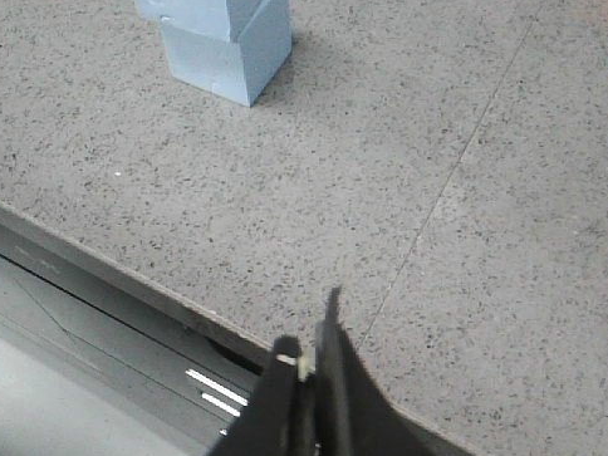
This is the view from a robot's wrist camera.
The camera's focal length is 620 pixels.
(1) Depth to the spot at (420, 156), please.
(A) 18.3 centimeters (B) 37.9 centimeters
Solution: (B)
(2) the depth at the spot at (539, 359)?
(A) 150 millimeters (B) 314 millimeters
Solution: (B)
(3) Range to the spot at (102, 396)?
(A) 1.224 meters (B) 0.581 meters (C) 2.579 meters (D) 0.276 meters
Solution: (A)
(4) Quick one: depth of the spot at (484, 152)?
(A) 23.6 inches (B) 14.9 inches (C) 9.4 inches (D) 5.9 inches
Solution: (B)
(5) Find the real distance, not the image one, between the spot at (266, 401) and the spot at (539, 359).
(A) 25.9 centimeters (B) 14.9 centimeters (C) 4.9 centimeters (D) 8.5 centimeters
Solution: (A)
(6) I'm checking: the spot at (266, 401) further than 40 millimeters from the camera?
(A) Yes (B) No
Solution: (A)
